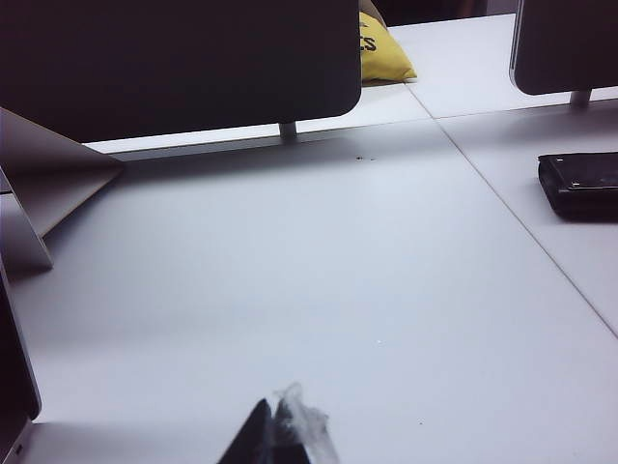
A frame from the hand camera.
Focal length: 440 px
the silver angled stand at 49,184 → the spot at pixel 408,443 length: 49.9cm.
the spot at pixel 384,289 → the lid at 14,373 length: 23.2cm.
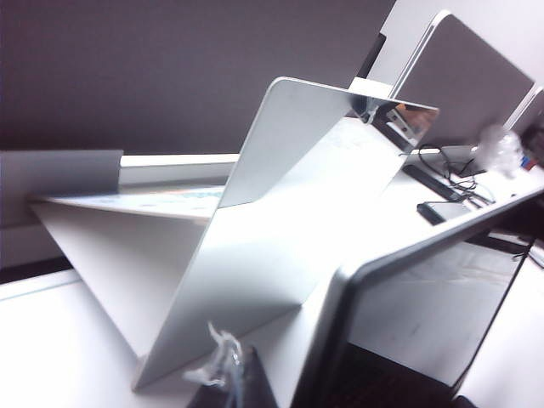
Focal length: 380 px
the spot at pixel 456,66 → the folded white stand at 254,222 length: 75.8cm.
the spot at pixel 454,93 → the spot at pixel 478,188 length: 32.0cm.
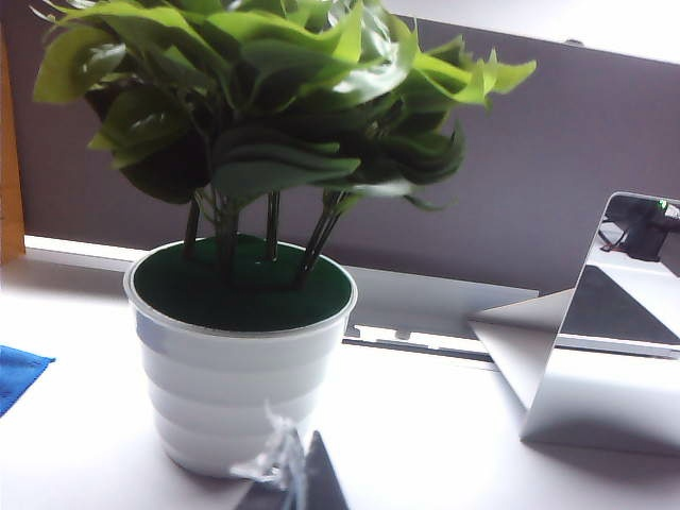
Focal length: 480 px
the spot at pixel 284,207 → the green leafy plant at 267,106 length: 33.5cm.
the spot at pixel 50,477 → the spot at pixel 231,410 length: 13.8cm.
